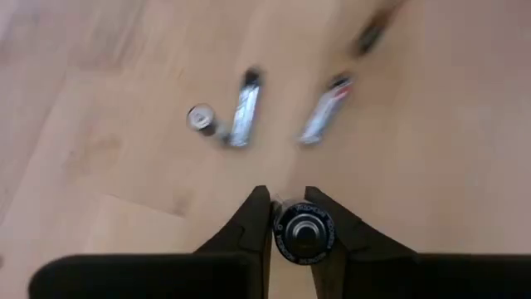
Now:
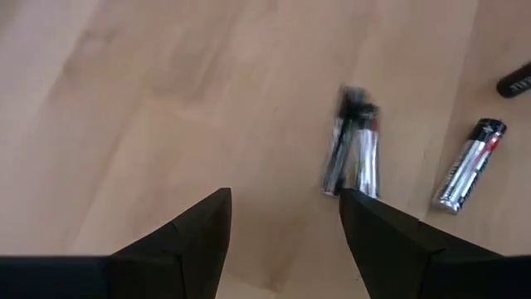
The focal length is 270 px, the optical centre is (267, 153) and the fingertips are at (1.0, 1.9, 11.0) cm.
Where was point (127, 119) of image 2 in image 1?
[55, 89]
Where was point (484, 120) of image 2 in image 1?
[338, 75]
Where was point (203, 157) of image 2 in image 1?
[121, 117]
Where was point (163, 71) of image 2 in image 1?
[85, 47]
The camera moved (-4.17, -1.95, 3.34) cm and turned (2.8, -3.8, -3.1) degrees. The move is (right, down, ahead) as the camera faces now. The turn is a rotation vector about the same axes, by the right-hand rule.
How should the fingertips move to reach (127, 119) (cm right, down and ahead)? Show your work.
Same point in image 1: (55, 89)
Lens distortion: small, but the shift is too small to rely on once the turn is undone
Depth by eye ≈ 13.2 cm
Right of the camera = (x - centre x) · depth / focal length = (127 - 267) · 13.2 / 270 = -6.8 cm
Down from the camera = (y - centre y) · depth / focal length = (119 - 153) · 13.2 / 270 = -1.7 cm
From the fingertips = (right, down, depth) - fingertips = (-6.8, -1.7, 13.2) - (1.0, 1.9, 11.0) = (-7.8, -3.6, 2.2) cm
Between the fingers? no
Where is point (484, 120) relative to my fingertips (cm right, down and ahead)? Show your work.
Same point in image 1: (338, 75)
Lens distortion: small
Without the rotation = (338, 75) rotated by (-2.8, 3.8, 3.1) degrees = (360, 92)
Shift in x = 360 - 484 = -124 px
Pixels from centre = 360 - 267 = 93 px
Depth = (focal length · move right - pixels from centre · move ahead) / shift = (270 · (-4.17) - 93 · 3.34) / (-124) = (-1125.9 - 310.62) / (-124) = -1436.52 / (-124) = 11.6 cm
Right of the camera ≈ 9.5 cm
Down from the camera ≈ -1.4 cm
From the fingertips = (right, down, depth) - fingertips = (9.5, -1.4, 11.6) - (1.0, 1.9, 11.0) = (8.5, -3.3, 0.6) cm
Between the fingers? no
